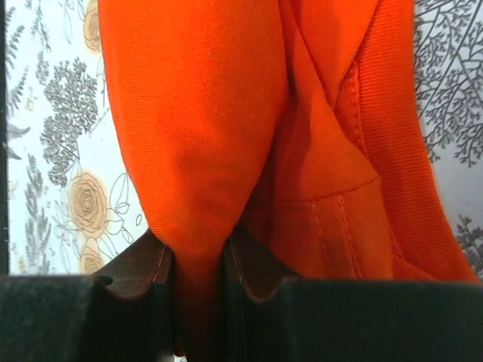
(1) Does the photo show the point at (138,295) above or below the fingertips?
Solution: Below.
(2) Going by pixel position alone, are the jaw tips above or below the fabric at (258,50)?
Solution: Below.
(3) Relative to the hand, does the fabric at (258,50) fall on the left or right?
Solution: Right.
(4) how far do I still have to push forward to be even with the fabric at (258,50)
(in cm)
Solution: 0.9 cm.
